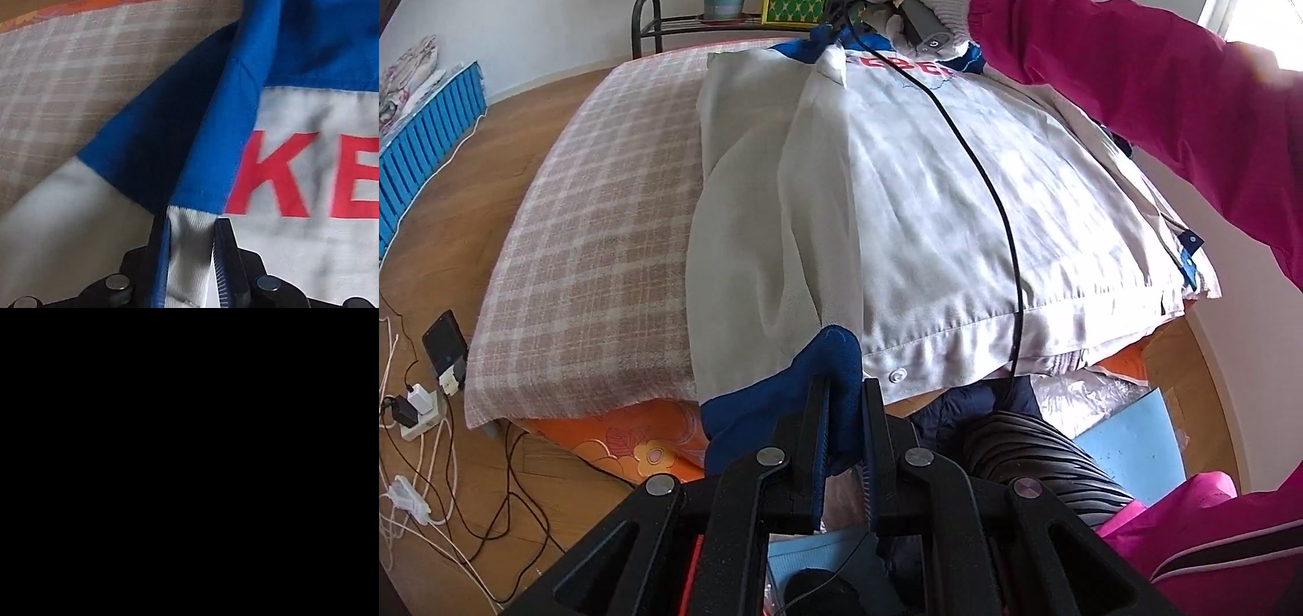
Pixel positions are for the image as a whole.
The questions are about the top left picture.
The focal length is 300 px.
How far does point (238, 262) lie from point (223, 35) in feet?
0.545

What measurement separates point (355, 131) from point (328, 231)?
2.68 inches

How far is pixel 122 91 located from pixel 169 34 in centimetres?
6.6

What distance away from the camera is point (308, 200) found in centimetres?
16.9

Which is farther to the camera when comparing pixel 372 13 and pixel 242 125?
pixel 372 13

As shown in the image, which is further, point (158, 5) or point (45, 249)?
point (158, 5)

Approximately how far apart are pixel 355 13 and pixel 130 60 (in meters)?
0.190

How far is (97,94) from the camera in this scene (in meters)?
0.236

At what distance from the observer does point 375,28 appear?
0.606 ft

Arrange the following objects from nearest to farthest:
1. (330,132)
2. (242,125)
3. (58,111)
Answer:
(242,125) → (330,132) → (58,111)

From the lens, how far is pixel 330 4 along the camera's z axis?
0.652 ft

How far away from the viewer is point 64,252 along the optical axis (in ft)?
0.569

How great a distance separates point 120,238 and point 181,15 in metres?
0.195

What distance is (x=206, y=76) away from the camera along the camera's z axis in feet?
0.626

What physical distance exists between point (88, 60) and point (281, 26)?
0.560 ft

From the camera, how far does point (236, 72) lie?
0.157m

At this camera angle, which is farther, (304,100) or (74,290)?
(304,100)

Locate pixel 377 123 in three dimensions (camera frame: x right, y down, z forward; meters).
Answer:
(0.126, -0.020, 0.174)

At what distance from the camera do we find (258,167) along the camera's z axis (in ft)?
0.594

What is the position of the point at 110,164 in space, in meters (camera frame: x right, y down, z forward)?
(-0.049, 0.007, 0.183)

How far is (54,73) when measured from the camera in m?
0.266

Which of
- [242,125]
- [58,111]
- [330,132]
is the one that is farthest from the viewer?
[58,111]

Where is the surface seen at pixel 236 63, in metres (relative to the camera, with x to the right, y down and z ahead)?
(0.026, -0.050, 0.159)
